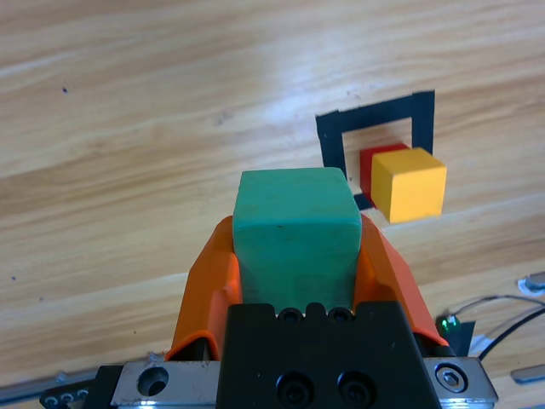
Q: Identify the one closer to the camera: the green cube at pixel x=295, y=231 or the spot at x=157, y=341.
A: the green cube at pixel x=295, y=231
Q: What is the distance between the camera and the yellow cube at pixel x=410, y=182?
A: approximately 9.0 inches
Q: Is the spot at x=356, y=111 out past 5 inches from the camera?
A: yes
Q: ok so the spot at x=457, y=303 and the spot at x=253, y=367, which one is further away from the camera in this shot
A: the spot at x=457, y=303
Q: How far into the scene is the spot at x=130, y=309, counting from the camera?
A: approximately 14.5 inches
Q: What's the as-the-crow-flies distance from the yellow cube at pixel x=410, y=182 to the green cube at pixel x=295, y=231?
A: approximately 6.0 inches
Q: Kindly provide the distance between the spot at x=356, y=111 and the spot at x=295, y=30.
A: approximately 3.2 inches
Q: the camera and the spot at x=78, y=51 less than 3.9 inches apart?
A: no
